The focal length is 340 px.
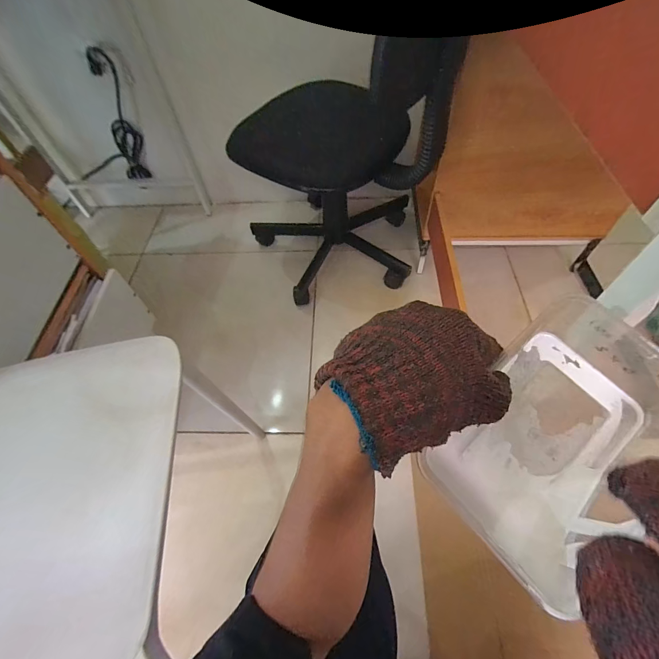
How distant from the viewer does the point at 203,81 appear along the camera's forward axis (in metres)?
1.020

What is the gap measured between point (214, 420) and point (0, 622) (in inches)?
24.18

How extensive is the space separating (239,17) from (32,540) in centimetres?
124.2

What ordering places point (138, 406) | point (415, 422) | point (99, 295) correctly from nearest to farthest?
point (415, 422), point (138, 406), point (99, 295)

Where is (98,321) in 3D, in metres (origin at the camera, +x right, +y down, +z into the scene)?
(-0.426, -0.015, 0.621)

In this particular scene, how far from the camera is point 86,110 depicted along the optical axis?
3.628 feet

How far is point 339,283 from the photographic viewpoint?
3.367 ft

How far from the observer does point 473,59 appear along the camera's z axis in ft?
1.963

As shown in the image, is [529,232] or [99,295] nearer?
[99,295]

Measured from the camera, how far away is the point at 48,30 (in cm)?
91.8

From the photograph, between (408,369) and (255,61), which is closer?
(408,369)

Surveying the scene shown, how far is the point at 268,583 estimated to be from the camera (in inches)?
9.38

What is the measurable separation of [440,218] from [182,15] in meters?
0.876

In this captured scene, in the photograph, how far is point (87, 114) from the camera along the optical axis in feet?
3.667

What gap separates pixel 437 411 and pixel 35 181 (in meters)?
1.494

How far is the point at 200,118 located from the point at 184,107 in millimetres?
52

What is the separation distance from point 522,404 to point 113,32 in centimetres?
131.3

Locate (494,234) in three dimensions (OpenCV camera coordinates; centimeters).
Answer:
(46.1, -26.5, 93.8)

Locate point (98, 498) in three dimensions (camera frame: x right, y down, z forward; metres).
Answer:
(-0.239, 0.174, 0.347)

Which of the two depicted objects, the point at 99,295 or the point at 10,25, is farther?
the point at 10,25

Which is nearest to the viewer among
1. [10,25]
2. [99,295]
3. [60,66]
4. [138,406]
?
[138,406]

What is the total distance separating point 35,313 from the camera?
0.753m

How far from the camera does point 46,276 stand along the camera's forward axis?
2.326ft
